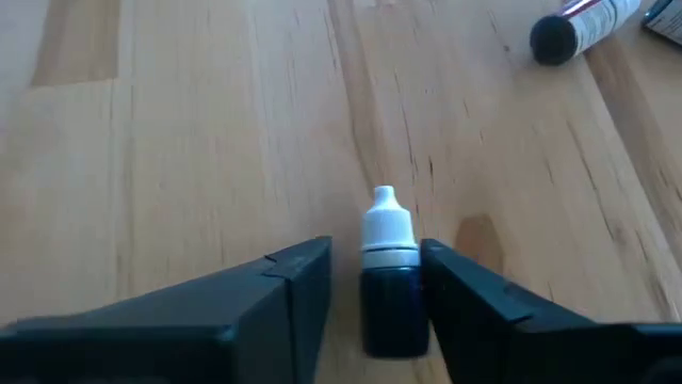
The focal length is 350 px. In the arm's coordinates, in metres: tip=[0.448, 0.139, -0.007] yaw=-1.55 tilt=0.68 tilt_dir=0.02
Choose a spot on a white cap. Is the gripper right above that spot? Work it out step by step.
White cap: pixel (387, 226)
Going straight down, the gripper lands at: (380, 251)
Offset right in the image ≈ -0.001 m
Offset up in the image ≈ 0.003 m
Image right, in the arm's axes = (cos(yaw), sin(yaw)) = (cos(-1.55), sin(-1.55)) = (0.021, -1.000)
Image up, in the arm's axes = (-sin(yaw), cos(yaw)) = (1.000, 0.021)
Move = offset right * image right + offset up * image up = -0.001 * (0.021, -1.000) + 0.003 * (1.000, 0.021) = (0.003, 0.001) m
Target = tip + move = (0.448, 0.139) + (0.003, 0.001) = (0.451, 0.140) m
Length of the move = sqrt(0.003^2 + 0.001^2) = 0.003 m
Lined up (within 0.02 m)? 0.003 < 0.02, so yes
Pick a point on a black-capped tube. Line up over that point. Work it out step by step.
Black-capped tube: pixel (585, 25)
Going straight down, the gripper lands at: (380, 251)
Offset right in the image ≈ 0.073 m
Offset up in the image ≈ 0.077 m
Image right, in the arm's axes = (cos(yaw), sin(yaw)) = (cos(-1.55), sin(-1.55)) = (0.021, -1.000)
Image up, in the arm's axes = (-sin(yaw), cos(yaw)) = (1.000, 0.021)
Move = offset right * image right + offset up * image up = 0.073 * (0.021, -1.000) + 0.077 * (1.000, 0.021) = (0.079, -0.071) m
Target = tip + move = (0.448, 0.139) + (0.079, -0.071) = (0.527, 0.068) m
Length of the move = sqrt(0.079^2 + (-0.071)^2) = 0.106 m
Lined up already (within 0.02 m)? 0.106 >= 0.02, so no
